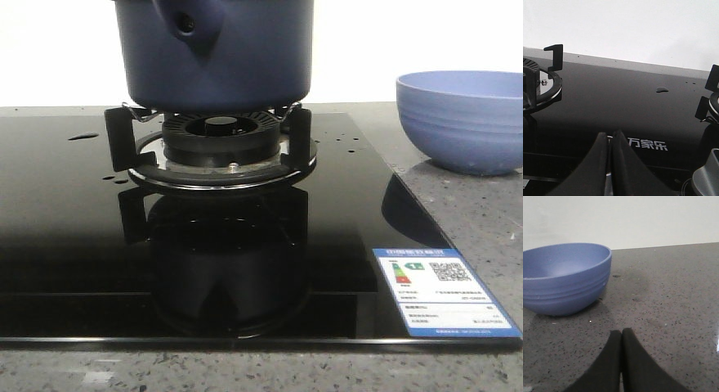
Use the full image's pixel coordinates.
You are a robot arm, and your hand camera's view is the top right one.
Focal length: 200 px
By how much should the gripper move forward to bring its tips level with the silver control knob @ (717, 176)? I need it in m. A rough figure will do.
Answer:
0.03
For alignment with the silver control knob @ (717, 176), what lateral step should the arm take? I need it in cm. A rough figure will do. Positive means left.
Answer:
-9
